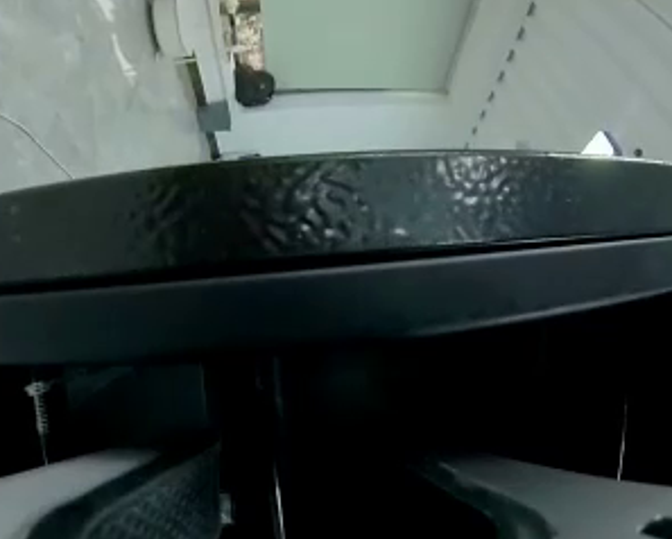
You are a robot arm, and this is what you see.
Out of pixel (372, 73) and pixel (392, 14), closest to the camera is pixel (392, 14).
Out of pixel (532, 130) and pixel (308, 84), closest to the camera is pixel (532, 130).
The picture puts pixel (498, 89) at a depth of 10.0 ft.
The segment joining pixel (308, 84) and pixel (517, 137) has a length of 6.8 ft.
